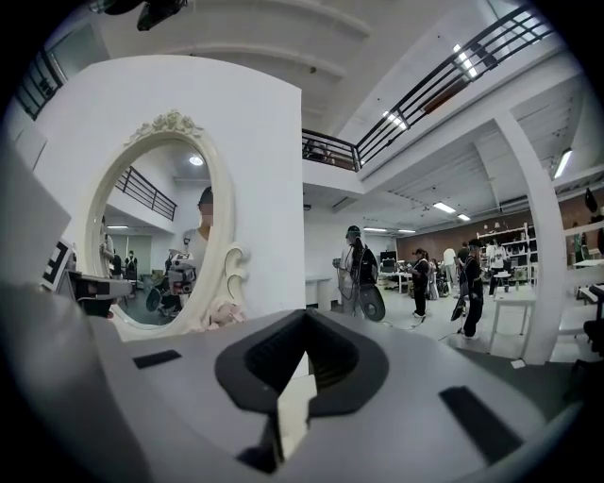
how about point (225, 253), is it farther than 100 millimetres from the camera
yes
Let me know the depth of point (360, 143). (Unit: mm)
2628 millimetres from the camera.
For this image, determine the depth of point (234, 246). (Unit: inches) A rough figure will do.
Approximately 12 inches.
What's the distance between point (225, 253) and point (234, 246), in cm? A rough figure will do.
I get 3 centimetres.
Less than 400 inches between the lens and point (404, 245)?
yes
